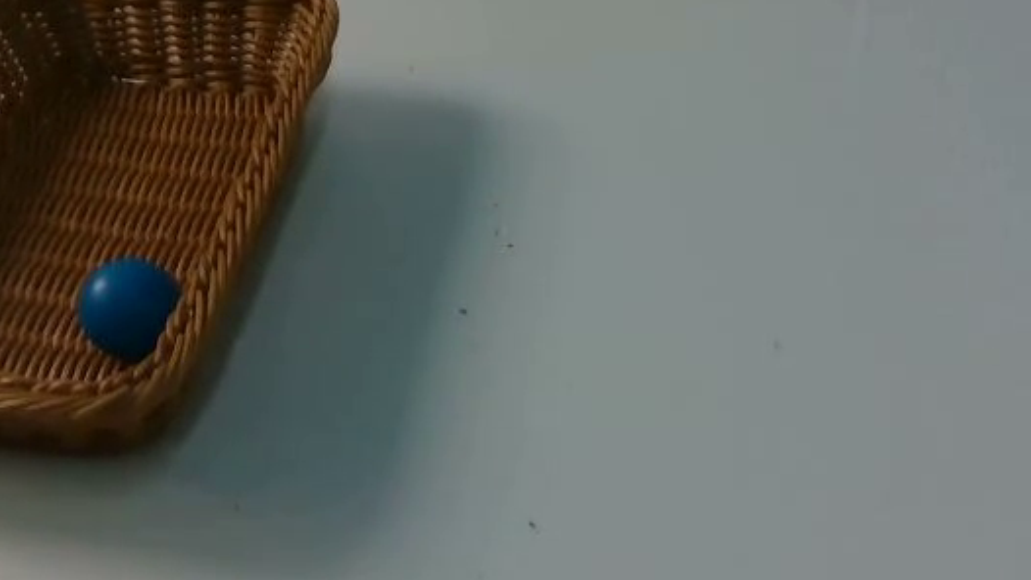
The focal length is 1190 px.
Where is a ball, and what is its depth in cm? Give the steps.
Position in the image: (128, 306)
Endpoints: (101, 350), (148, 260)
Apparent span = √((148 - 101)² + (350 - 260)²) = 102 px
Physical span ≈ 4.3 cm
Depth = focal length × physical span / apparent span = 1190 × 4.3 / 102 = 50.2 cm
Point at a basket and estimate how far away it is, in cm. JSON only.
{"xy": [51, 189], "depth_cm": 59.5}
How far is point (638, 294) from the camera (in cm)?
52.9
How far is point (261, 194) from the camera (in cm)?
50.6
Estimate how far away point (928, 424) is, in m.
0.47
